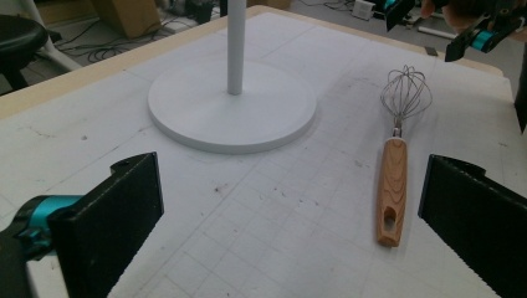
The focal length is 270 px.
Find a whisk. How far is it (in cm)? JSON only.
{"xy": [403, 101], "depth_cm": 38.5}
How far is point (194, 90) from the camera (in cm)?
34.1
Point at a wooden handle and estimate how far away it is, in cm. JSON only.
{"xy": [390, 193], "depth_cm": 23.2}
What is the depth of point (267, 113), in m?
0.317
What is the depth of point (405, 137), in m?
0.322
